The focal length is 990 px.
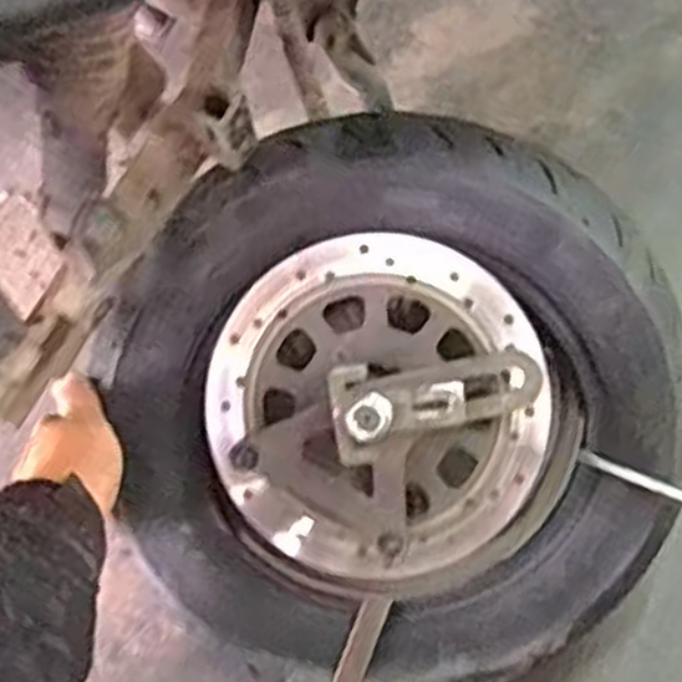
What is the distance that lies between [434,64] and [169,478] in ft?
1.526

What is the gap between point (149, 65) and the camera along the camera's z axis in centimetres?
55.8

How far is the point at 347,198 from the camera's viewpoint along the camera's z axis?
0.604 metres

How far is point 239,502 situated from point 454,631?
17.6 centimetres

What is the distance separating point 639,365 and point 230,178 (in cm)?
27.4

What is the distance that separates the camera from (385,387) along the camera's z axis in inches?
23.35

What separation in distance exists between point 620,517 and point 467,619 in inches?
4.99

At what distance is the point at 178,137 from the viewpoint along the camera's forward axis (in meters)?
0.580

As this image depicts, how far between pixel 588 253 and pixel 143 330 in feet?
0.904

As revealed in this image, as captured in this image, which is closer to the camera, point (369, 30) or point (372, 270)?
point (372, 270)

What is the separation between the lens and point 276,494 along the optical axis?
622 millimetres

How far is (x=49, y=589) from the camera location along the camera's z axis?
1.578 ft

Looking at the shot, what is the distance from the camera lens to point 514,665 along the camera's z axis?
670 millimetres

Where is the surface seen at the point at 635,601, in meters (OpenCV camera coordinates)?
(0.229, 0.203, 0.745)

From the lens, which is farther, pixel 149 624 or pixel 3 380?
pixel 149 624

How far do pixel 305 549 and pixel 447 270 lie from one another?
0.655ft

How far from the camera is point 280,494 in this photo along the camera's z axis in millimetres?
621

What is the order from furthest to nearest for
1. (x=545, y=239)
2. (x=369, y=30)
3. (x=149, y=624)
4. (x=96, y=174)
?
1. (x=369, y=30)
2. (x=149, y=624)
3. (x=545, y=239)
4. (x=96, y=174)

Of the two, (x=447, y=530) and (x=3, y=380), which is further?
(x=447, y=530)

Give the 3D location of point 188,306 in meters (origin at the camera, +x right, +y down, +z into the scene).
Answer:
(-0.093, -0.020, 0.622)

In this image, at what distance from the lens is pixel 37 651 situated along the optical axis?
462 mm

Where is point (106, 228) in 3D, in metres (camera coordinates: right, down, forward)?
(-0.122, -0.058, 0.535)

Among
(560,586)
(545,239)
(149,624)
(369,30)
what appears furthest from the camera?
(369,30)
